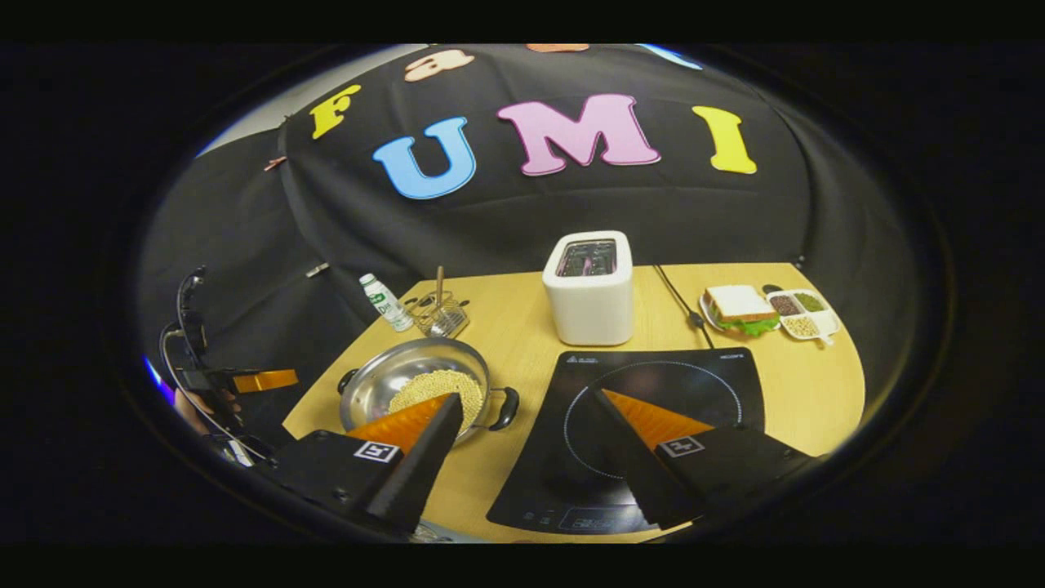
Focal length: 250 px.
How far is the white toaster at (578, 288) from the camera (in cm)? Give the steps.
Real size ≈ 12.2 cm
Endpoints: (545, 289), (633, 287)
Size in the image = √((633 - 545)² + (289 - 287)²) = 88 px
Depth = focal length · real size / size in the image = 250 · 12.2 / 88 = 34.7 cm
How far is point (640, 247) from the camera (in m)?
0.63
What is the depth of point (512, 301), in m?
0.65
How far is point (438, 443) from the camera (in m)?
0.09
